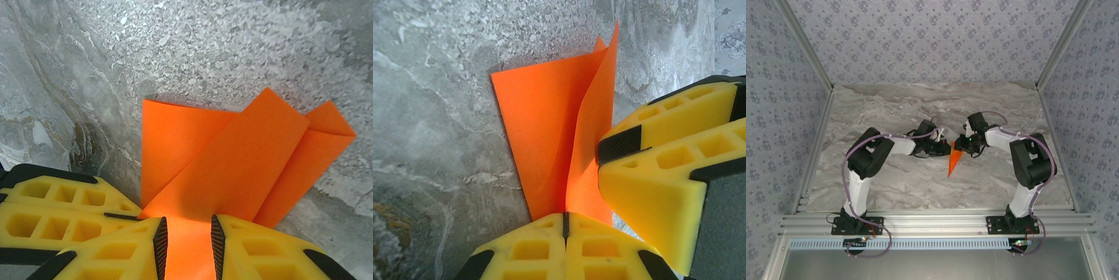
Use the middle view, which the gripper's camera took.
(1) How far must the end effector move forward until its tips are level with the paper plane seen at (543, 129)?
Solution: roughly 0.013m
